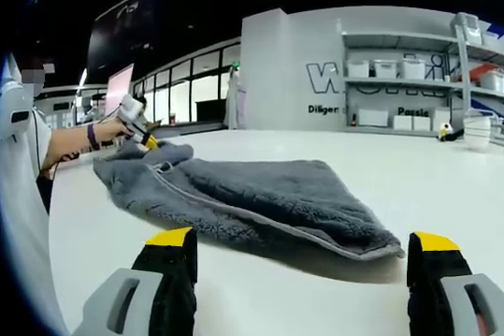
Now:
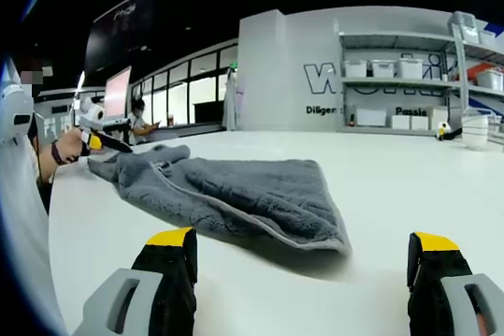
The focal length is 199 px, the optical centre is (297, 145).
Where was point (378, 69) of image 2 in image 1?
[380, 69]
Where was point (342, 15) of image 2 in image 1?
[345, 15]
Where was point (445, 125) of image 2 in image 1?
[447, 126]
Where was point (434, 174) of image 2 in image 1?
[436, 175]
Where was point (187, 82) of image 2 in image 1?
[189, 80]
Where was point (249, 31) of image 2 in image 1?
[251, 30]
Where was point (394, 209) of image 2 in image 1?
[395, 210]
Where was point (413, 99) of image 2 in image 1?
[416, 100]
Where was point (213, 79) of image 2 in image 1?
[215, 77]
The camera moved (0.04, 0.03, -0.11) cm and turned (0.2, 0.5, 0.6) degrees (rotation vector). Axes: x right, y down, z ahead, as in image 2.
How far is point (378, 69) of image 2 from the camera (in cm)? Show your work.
In image 1: (380, 69)
Lens distortion: too large to triangulate
Depth ≈ 201.5 cm
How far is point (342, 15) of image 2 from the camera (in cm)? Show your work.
In image 1: (345, 15)
Lens distortion: too large to triangulate
Depth ≈ 246.0 cm
